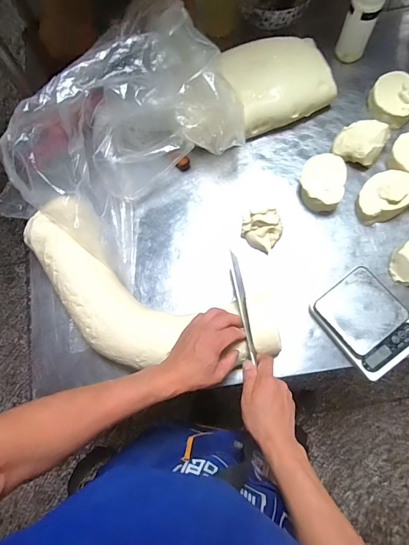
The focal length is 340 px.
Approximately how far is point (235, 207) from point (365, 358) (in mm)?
393

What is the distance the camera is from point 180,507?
1.053 ft

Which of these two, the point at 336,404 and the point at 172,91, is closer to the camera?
the point at 172,91

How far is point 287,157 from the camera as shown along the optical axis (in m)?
0.75

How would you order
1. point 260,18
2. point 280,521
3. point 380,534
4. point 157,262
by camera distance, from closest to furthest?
point 280,521 → point 157,262 → point 260,18 → point 380,534

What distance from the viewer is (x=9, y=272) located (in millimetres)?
1674

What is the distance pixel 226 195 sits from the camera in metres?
0.75

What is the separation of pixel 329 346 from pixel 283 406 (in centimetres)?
21.5

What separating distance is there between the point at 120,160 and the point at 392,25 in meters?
0.80

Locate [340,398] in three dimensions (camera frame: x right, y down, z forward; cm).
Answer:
(55.6, 51.6, 138.2)

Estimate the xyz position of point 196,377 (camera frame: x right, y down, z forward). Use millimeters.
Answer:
(-12, 151, 486)

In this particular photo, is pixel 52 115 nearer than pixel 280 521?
No

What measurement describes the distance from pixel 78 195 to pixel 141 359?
343 millimetres

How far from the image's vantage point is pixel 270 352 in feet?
1.91

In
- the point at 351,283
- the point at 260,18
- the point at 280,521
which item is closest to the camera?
the point at 280,521

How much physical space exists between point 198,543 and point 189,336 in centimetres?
26.9

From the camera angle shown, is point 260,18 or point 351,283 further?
point 260,18

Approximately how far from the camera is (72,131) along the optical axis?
684mm

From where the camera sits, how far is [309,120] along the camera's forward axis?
2.541 ft

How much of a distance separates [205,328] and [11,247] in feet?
5.13

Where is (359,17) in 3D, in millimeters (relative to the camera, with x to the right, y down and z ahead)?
(326, -535, 714)

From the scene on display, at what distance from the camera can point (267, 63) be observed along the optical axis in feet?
2.36

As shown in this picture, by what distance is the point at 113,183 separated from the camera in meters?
0.73
